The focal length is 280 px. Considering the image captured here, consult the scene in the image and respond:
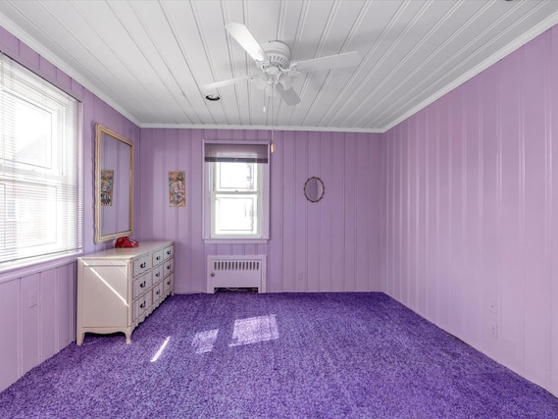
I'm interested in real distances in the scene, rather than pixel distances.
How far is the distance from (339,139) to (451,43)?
2.18 metres

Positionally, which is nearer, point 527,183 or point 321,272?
point 527,183

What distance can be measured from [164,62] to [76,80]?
931mm

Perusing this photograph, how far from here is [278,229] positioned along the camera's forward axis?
4.16m

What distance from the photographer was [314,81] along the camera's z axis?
268 centimetres

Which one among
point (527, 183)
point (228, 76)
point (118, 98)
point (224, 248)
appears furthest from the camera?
point (224, 248)

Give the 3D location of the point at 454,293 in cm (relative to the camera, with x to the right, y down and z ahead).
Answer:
(169, 81, 280)

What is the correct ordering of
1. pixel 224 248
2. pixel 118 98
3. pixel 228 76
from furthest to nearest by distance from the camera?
pixel 224 248
pixel 118 98
pixel 228 76

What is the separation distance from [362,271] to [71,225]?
367 centimetres

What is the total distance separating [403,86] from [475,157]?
0.95 metres

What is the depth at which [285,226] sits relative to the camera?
4176 mm

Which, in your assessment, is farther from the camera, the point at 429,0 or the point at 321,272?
the point at 321,272

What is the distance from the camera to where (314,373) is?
2.10 meters

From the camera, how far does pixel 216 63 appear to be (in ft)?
7.56

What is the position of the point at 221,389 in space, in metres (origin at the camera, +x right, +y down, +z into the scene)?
(-0.39, 1.21, 1.89)

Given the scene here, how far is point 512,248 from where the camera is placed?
2194mm

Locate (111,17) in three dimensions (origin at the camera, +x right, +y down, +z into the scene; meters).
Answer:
(-1.06, -1.22, 1.74)

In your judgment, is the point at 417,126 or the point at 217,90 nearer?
the point at 217,90

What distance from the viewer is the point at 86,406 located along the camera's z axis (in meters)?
1.69

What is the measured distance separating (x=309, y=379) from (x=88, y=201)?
2.57 m

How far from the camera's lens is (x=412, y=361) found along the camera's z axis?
230 centimetres

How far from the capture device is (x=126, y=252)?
2773 millimetres

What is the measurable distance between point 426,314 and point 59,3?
13.5 ft
